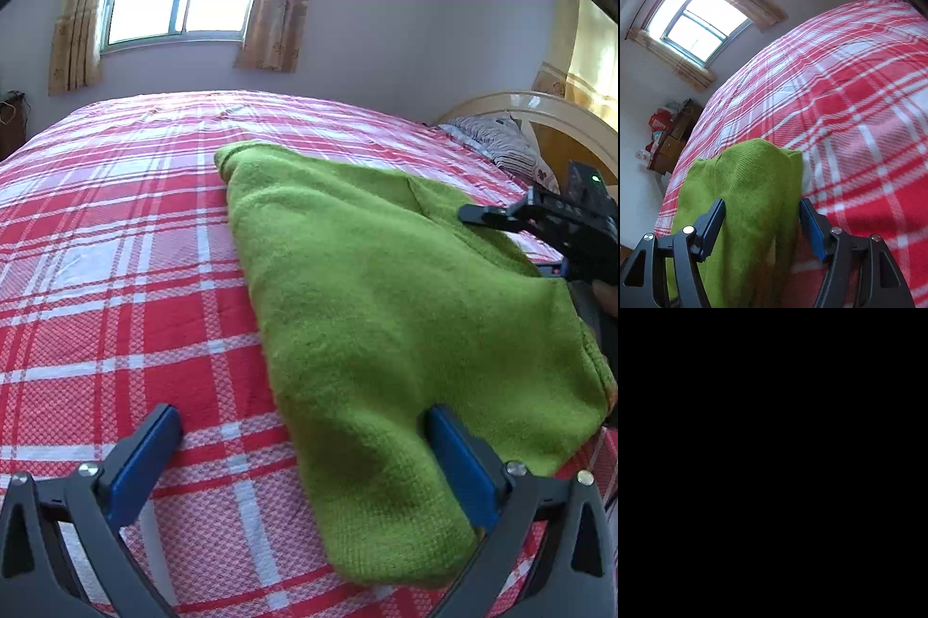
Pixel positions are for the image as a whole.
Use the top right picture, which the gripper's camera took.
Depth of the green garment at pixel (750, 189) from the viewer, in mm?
106
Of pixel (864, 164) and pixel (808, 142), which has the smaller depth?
pixel (864, 164)
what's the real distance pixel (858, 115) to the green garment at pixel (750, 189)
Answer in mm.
113
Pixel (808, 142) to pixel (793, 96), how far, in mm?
98
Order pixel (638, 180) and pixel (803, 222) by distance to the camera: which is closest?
pixel (803, 222)
